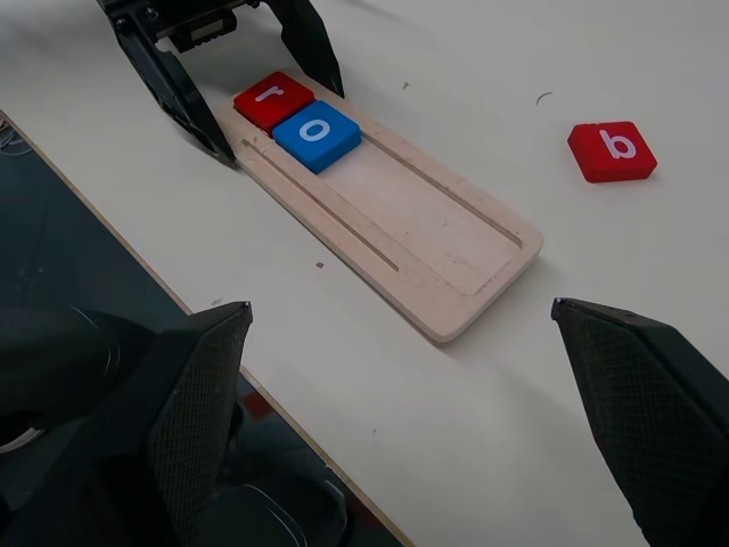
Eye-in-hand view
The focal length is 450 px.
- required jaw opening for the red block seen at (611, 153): 3.3 cm.
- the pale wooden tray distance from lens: 18.9 cm.
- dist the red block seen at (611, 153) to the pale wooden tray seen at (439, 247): 9.7 cm.
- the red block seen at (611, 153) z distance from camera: 20.7 cm.
